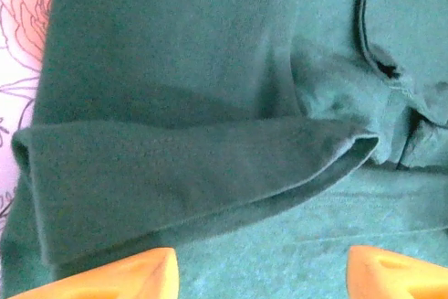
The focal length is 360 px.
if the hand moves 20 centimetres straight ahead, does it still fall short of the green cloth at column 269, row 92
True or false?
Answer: False.
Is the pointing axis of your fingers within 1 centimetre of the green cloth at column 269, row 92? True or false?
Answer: False.
